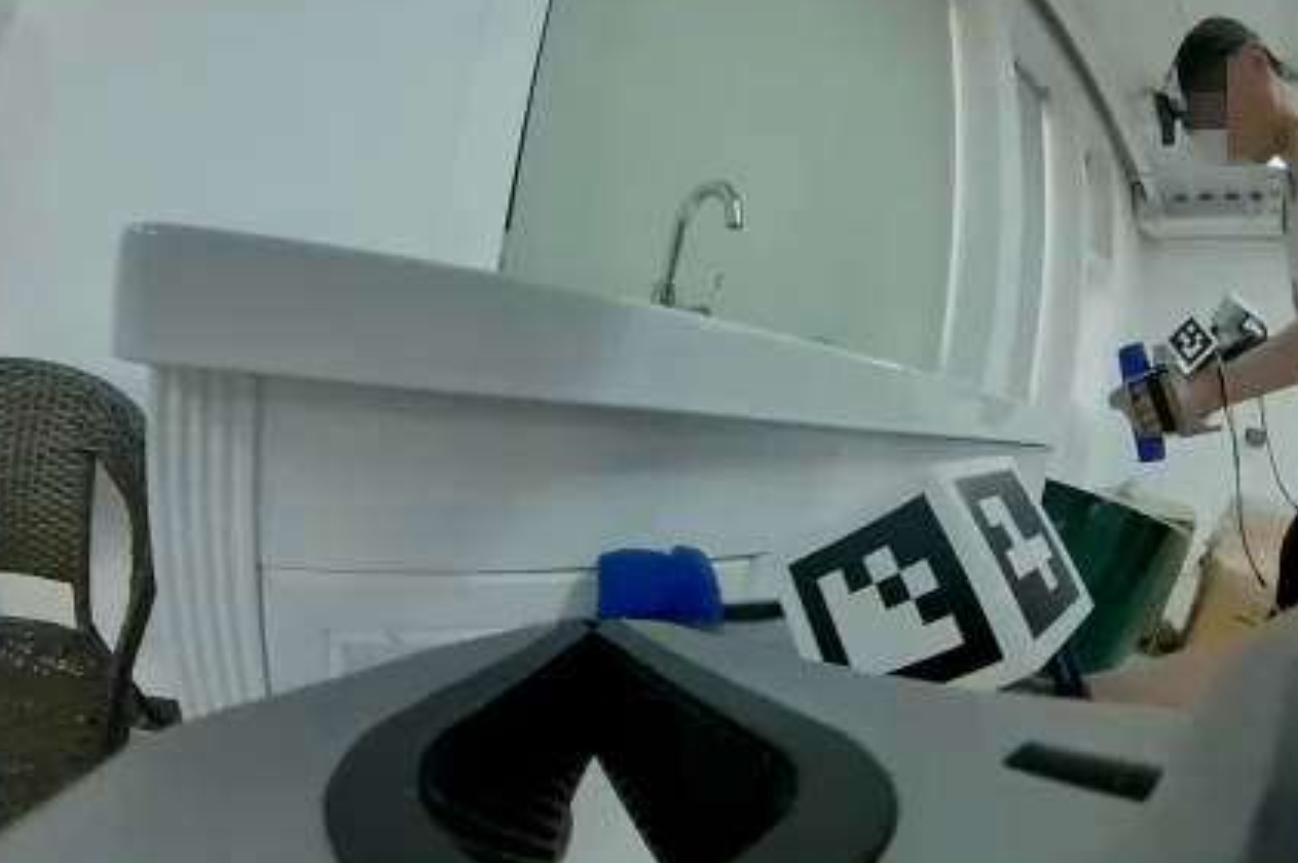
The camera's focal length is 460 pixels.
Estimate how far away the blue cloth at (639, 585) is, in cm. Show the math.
Actual size ≈ 6.8 cm
Opposite edges: (593, 585), (719, 585)
Size in the image = 719 − 593 = 126 px
Depth = focal length × actual size ÷ size in the image = 460 × 6.8 ÷ 126 = 24.8 cm
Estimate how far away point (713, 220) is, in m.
1.08
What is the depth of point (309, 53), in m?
0.55
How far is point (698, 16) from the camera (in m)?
1.00
